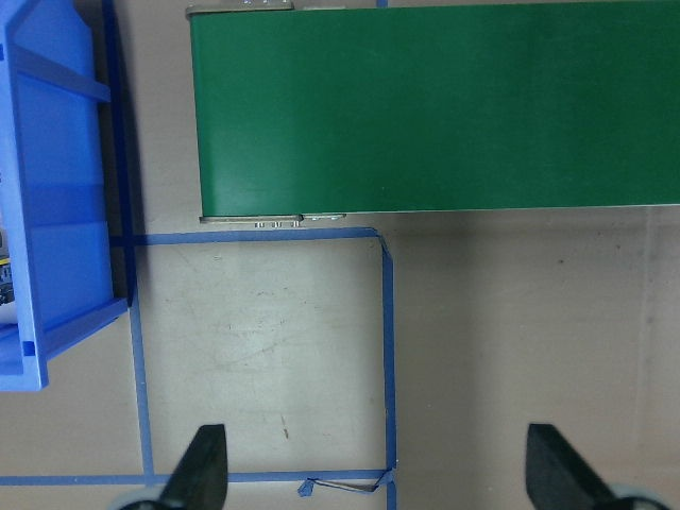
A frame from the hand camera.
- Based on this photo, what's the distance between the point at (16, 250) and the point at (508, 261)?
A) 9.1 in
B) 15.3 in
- B
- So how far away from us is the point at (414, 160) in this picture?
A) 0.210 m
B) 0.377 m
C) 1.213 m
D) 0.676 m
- B
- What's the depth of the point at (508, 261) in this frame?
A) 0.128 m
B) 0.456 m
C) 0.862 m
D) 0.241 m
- B
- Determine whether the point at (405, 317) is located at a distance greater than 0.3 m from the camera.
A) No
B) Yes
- B
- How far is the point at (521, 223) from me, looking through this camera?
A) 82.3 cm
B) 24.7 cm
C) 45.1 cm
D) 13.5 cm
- C
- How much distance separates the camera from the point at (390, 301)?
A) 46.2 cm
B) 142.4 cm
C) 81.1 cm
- A
